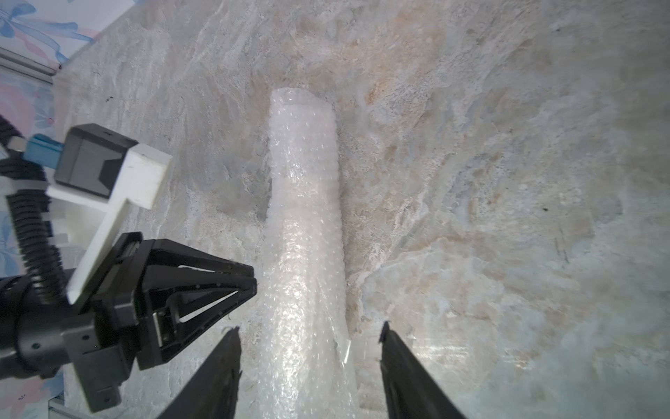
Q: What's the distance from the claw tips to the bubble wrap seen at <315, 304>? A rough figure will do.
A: 12 centimeters
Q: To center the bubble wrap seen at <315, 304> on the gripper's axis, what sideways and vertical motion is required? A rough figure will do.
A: left by 1 centimeter, down by 8 centimeters
